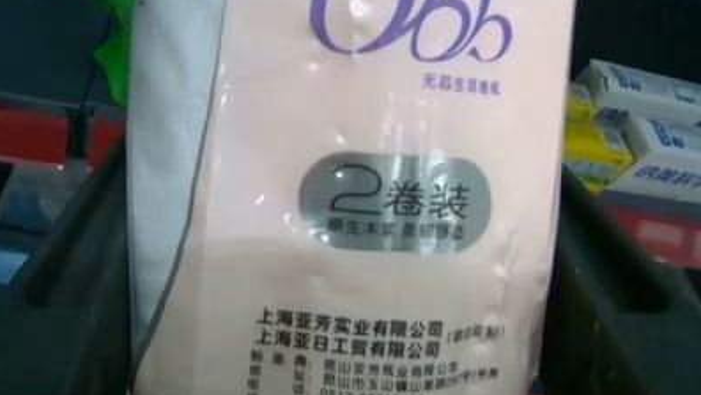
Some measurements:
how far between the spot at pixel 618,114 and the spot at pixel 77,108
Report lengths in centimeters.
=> 39.6 cm.
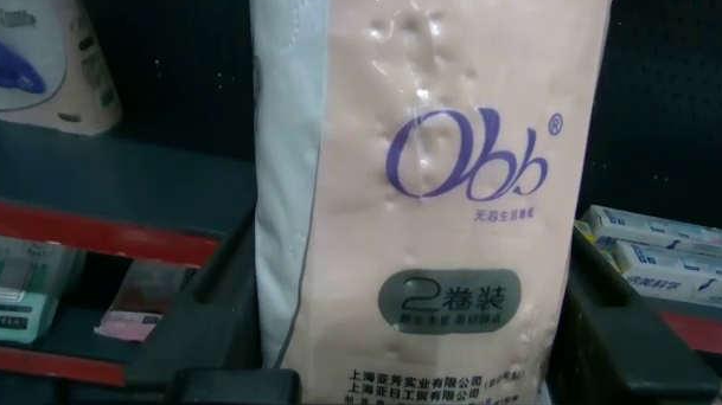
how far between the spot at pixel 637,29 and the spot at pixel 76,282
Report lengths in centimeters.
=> 106.9 cm.
